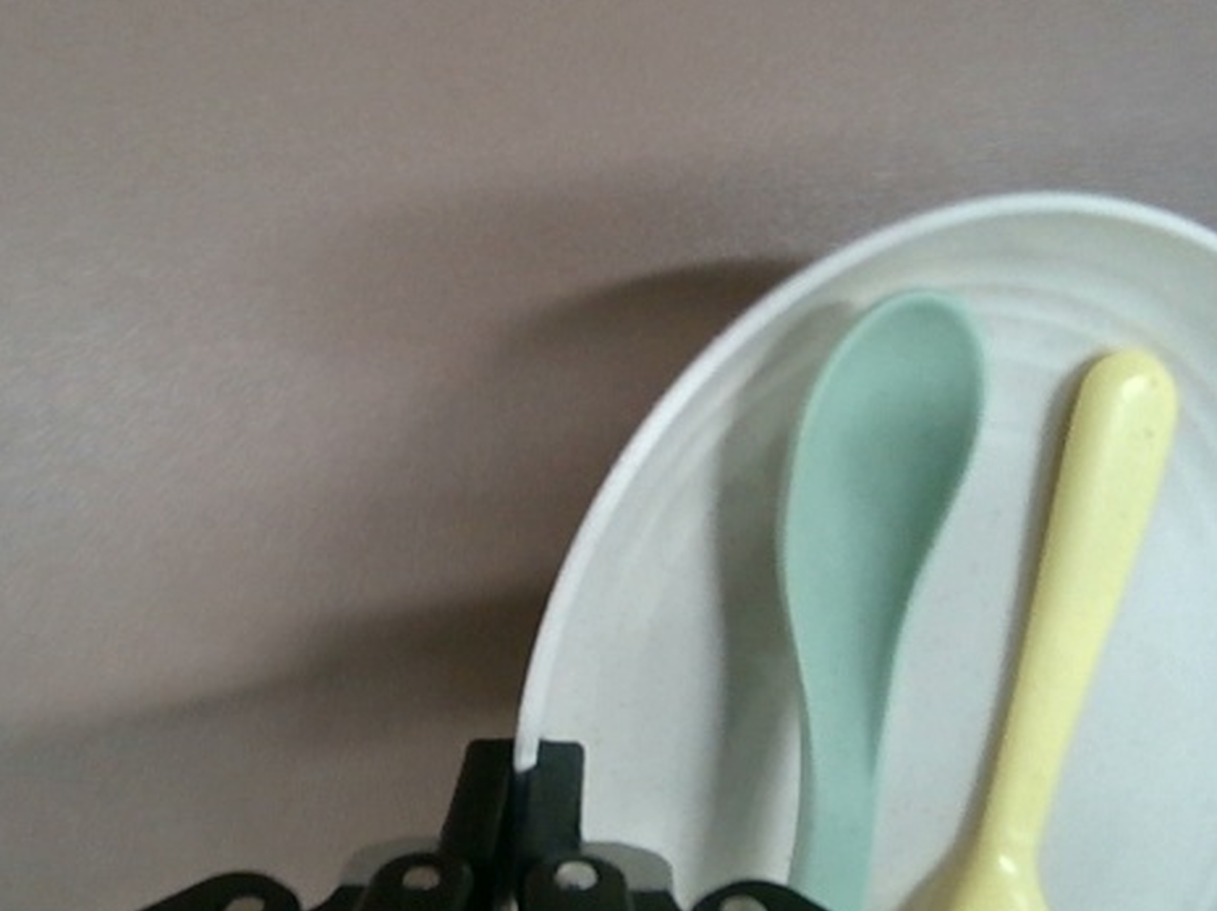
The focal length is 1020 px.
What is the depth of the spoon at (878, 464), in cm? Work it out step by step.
Actual span ≈ 9.9 cm
Endpoints: (801, 783), (921, 292)
Span in the image = √((921 − 801)² + (783 − 292)²) = 505 px
Distance = focal length × actual span / span in the image = 1020 × 9.9 / 505 = 20.0 cm
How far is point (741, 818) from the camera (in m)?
0.208
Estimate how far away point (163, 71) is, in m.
0.193
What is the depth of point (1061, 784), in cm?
23.1
